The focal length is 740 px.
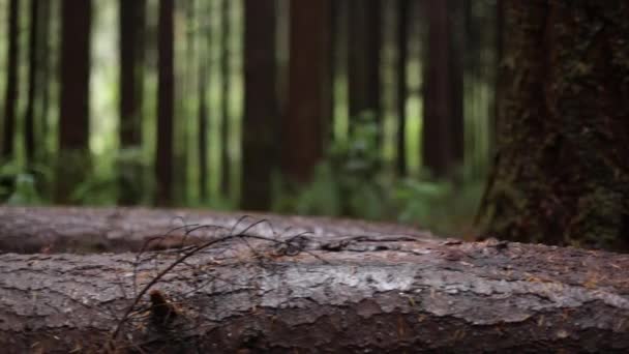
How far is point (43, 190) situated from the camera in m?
9.38

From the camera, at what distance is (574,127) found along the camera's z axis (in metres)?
3.93

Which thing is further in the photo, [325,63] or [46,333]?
[325,63]

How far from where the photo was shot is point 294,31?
11469 mm

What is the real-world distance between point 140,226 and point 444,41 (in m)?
10.1

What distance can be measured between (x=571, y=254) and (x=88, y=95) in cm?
961

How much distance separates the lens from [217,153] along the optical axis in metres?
34.3

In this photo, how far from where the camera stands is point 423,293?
2.41m

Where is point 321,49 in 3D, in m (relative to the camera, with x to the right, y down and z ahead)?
(0.11, -2.00, 11.56)

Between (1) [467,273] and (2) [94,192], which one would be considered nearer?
(1) [467,273]

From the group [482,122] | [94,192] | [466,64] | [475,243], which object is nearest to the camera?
[475,243]

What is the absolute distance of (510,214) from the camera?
173 inches

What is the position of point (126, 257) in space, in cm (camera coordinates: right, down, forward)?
(-72, 31, 283)

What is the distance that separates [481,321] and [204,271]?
37.3 inches

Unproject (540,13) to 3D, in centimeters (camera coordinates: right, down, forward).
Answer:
(133, -96, 432)

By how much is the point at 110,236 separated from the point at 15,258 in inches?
66.8

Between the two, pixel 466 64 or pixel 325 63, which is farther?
pixel 466 64

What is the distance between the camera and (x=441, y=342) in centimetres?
233

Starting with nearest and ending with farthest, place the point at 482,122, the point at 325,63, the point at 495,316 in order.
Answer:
the point at 495,316 → the point at 325,63 → the point at 482,122

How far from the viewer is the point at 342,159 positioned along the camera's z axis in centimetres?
1018

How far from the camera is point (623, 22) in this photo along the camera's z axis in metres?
3.86

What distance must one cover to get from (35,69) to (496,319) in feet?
44.9

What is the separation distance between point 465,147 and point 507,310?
19262 millimetres
